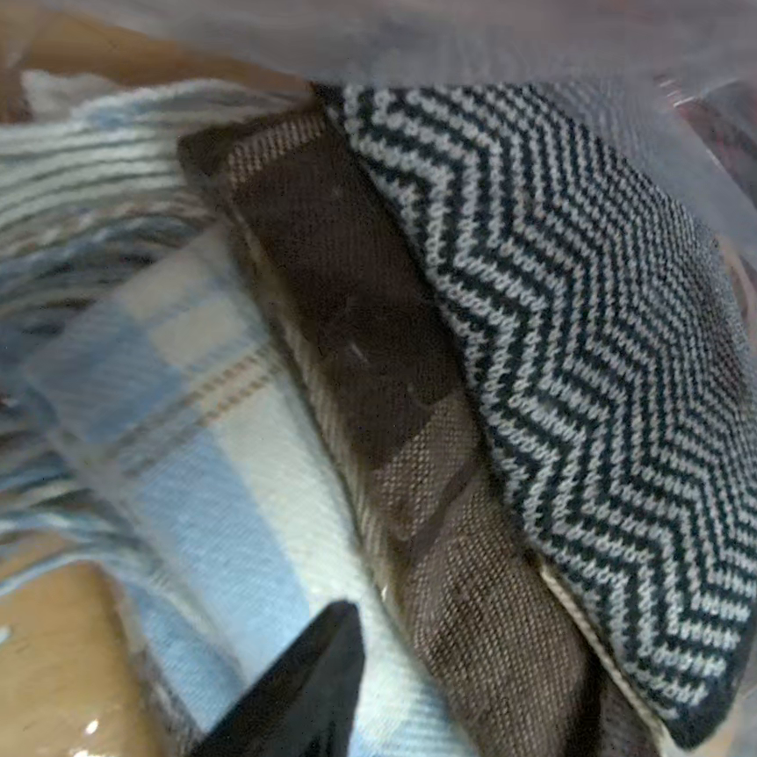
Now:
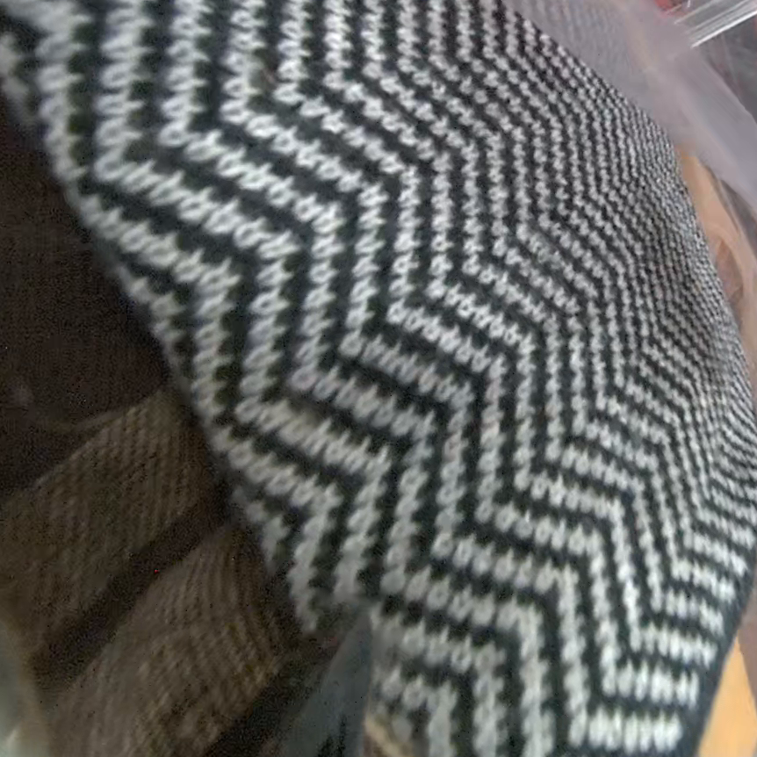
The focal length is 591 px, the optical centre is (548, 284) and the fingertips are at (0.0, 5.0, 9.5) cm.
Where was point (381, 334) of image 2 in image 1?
[582, 356]
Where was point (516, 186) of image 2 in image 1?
[640, 258]
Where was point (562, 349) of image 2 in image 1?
[669, 367]
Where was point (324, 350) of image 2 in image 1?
[555, 366]
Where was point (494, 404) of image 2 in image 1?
[637, 402]
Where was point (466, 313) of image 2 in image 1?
[621, 344]
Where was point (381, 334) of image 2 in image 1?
[582, 356]
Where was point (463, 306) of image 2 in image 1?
[620, 340]
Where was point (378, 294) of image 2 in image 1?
[581, 332]
